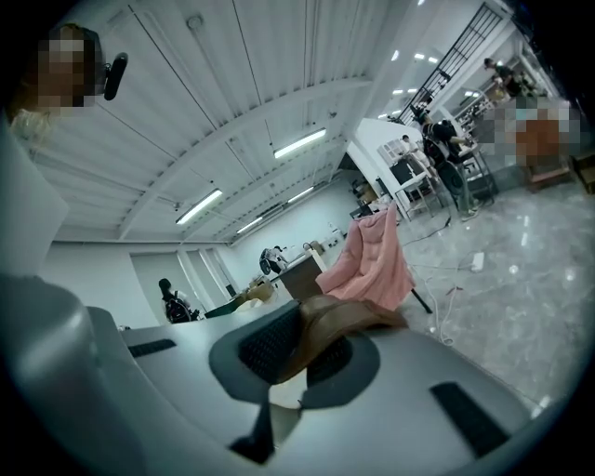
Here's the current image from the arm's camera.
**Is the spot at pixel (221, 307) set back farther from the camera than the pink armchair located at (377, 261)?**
yes

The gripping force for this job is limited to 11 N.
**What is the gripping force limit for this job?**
11 N

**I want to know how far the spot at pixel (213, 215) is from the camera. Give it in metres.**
3.46 m

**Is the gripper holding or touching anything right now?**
It seems to be touching a brown, curved, strap-like item between its dark pads.

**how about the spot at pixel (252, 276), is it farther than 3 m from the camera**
yes

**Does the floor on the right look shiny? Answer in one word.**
Yes

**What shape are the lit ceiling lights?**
They are long, thin, straight strips.

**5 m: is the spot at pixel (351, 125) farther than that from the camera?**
no

